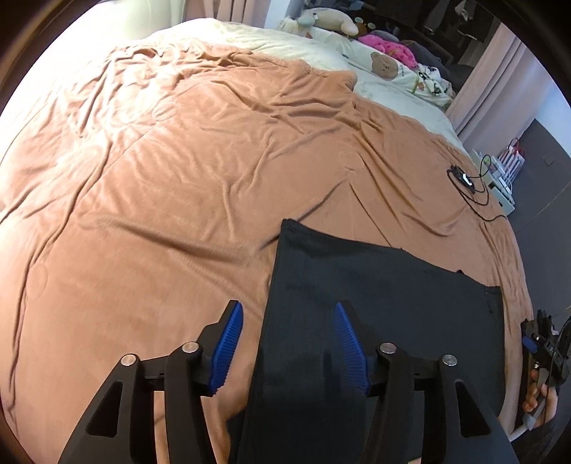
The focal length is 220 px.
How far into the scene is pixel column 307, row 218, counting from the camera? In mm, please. 279 mm
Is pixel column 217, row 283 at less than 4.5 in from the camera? no
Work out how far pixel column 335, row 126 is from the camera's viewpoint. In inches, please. 15.3 in
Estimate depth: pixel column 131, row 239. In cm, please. 19.9 cm
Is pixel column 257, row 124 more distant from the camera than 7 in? yes
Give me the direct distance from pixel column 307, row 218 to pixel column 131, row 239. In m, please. 0.217 m
